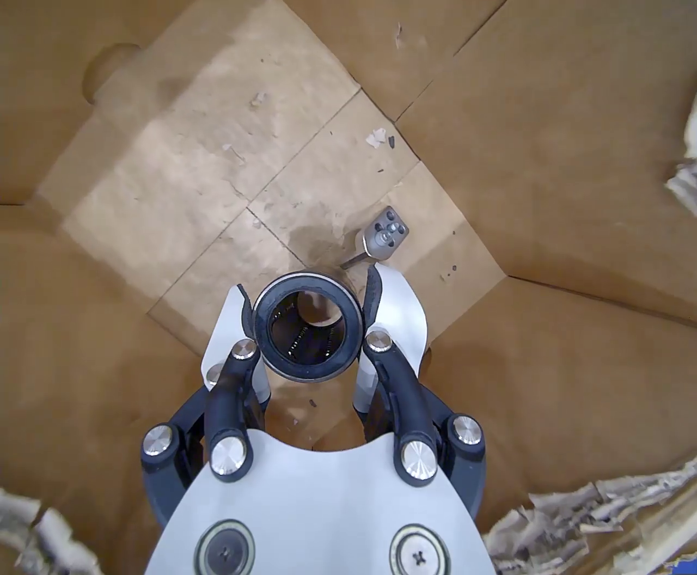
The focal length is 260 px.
**Question:** Depth estimate for the point at 285,20, please. No need to be exact.
**Answer:** 16 cm

**Question:** Between the small metal block seen at 384,233 and the point at 201,56, how far is it? No need to be exact.
**Answer:** 16 cm

**Question:** Now find how far the point at 278,214 is from the point at 549,73. No need to be exact.
**Answer:** 16 cm

